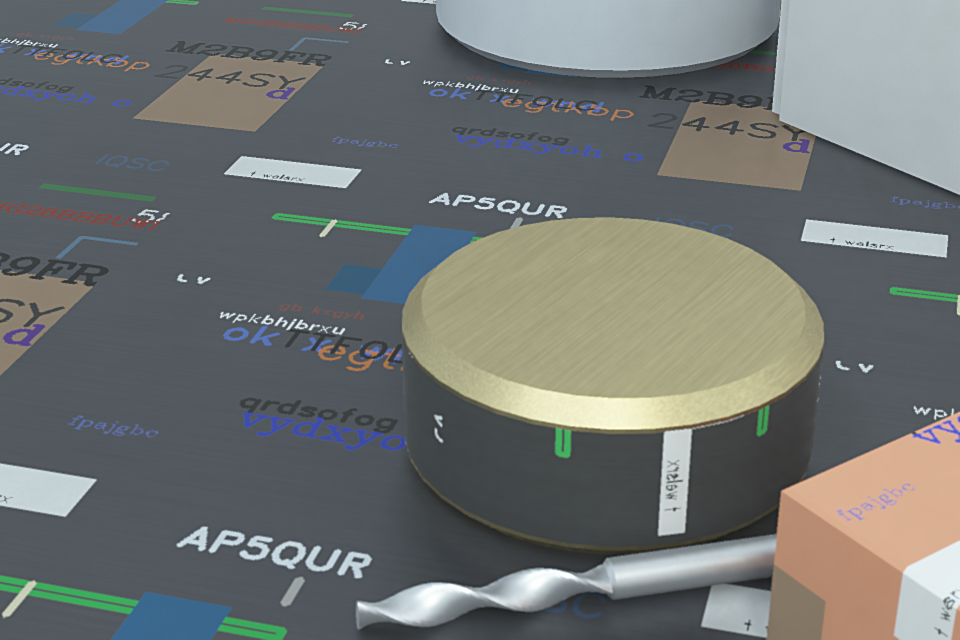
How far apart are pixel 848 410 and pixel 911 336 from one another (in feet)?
0.128

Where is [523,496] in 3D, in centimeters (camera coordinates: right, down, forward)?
(0.8, 3.3, 31.3)

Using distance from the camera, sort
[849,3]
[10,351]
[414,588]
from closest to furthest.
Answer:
[414,588]
[10,351]
[849,3]

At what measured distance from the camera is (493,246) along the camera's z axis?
0.358 metres

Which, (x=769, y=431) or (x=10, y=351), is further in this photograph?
(x=10, y=351)

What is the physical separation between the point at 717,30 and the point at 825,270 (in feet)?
0.476

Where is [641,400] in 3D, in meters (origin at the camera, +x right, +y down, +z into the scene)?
(0.029, 0.015, 0.303)

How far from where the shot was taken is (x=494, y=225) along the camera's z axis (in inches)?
17.64

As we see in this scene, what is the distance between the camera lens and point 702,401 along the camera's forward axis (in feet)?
0.999

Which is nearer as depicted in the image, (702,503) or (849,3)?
(702,503)

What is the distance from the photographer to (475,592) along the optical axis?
0.980ft

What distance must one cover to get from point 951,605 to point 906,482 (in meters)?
0.031

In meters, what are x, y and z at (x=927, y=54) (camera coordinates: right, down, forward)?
(0.122, -0.073, 0.457)

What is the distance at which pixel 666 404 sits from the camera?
11.93 inches

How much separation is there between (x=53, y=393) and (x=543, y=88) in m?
0.221

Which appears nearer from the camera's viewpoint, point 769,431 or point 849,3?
point 769,431

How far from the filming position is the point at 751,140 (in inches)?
19.65

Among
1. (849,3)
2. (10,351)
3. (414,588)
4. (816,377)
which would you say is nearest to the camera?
(414,588)

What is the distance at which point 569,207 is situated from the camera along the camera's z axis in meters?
0.458

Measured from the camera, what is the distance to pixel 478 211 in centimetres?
45.6

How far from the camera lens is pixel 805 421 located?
0.325m

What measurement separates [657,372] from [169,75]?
0.288m

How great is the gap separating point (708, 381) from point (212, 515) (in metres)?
0.102
